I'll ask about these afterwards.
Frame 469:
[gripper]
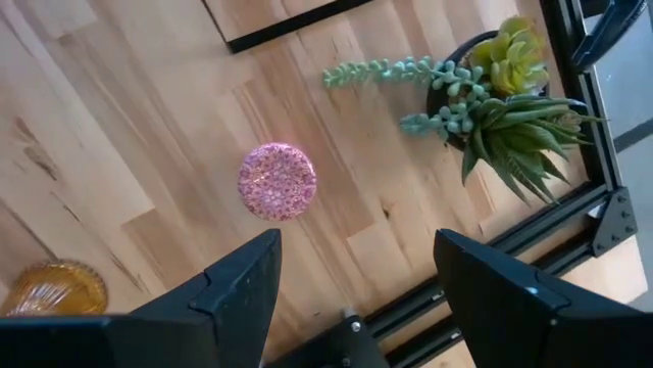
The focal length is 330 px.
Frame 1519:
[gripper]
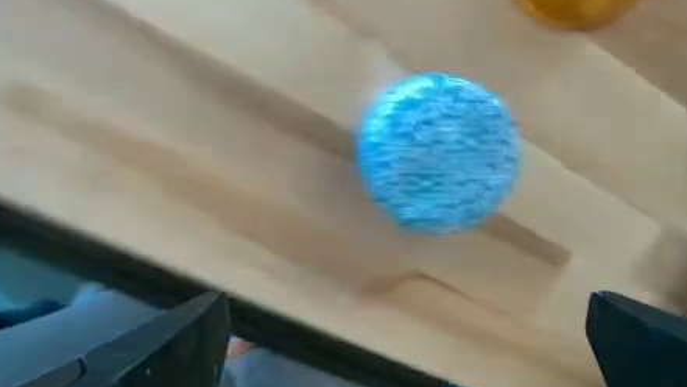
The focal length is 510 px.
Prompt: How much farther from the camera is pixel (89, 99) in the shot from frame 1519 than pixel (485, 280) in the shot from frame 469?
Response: 0.139 metres

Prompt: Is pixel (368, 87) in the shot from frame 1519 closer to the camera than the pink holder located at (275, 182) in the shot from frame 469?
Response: yep

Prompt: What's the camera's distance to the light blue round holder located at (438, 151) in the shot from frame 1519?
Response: 0.189 metres

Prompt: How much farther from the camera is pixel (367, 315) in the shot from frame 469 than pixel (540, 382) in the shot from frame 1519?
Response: 0.064 metres

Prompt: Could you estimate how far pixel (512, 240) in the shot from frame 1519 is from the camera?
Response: 0.253 metres

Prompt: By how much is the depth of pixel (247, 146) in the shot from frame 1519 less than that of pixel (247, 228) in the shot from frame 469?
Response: 0.073 metres

